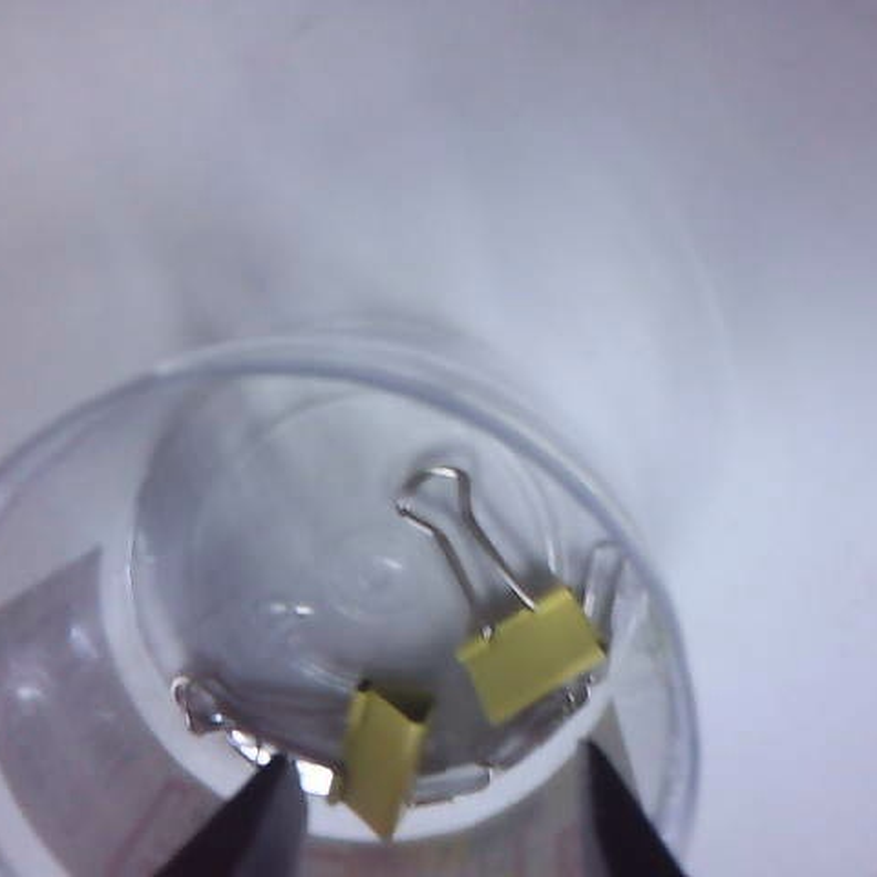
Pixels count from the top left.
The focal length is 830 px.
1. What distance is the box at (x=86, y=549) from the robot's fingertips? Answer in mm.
97 millimetres
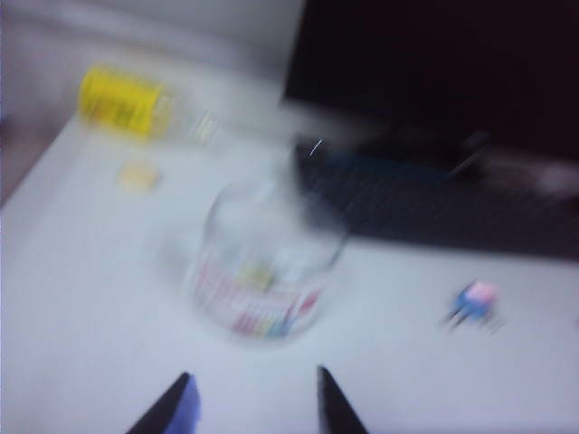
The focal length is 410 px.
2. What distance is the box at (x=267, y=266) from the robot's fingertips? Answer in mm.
153 millimetres
